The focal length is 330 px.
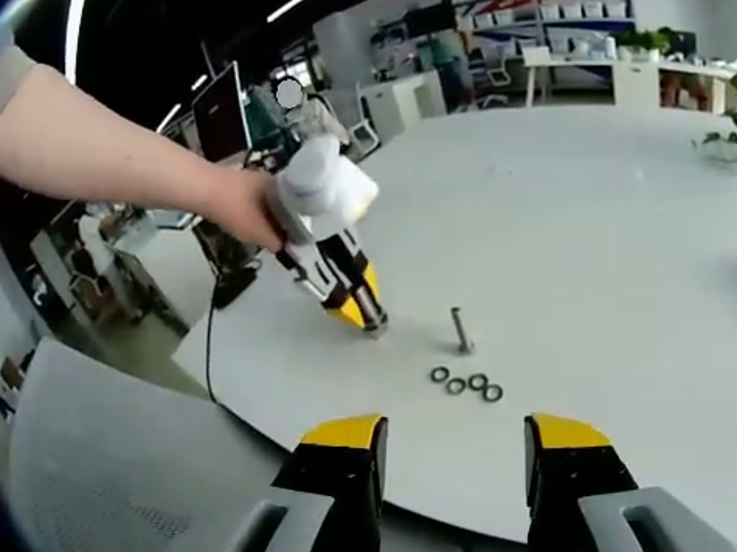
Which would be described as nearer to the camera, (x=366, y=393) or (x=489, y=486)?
(x=489, y=486)

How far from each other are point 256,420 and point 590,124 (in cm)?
98.1

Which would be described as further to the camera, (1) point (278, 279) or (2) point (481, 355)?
(1) point (278, 279)

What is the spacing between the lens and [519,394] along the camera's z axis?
10.02 inches

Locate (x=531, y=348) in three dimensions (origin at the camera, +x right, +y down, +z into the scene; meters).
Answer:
(0.155, 0.071, 0.285)

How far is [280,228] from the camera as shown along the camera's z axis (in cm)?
28.3

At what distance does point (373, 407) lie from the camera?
12.21 inches

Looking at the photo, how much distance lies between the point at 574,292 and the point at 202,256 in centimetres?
219.1

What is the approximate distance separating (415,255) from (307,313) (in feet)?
0.59

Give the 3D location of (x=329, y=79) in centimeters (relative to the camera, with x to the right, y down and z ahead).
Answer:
(-78.4, -314.4, 466.5)

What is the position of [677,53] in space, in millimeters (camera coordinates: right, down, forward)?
(2804, -2264, 1528)

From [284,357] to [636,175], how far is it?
65.5 cm

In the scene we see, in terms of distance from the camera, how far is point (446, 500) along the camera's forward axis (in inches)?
8.27

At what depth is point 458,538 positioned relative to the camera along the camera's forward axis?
183mm

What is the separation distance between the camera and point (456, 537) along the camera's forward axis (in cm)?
18.4

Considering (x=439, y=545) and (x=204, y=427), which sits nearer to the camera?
(x=439, y=545)

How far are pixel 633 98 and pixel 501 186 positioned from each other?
2.54m

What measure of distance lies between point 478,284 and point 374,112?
354.5 centimetres

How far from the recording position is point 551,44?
3.40m

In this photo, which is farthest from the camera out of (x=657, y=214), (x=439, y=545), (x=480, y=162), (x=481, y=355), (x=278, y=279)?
(x=480, y=162)

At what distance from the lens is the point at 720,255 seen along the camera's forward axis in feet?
0.76

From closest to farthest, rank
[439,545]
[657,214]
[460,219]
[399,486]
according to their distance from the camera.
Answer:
[439,545] → [399,486] → [657,214] → [460,219]

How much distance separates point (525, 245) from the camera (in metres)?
0.40
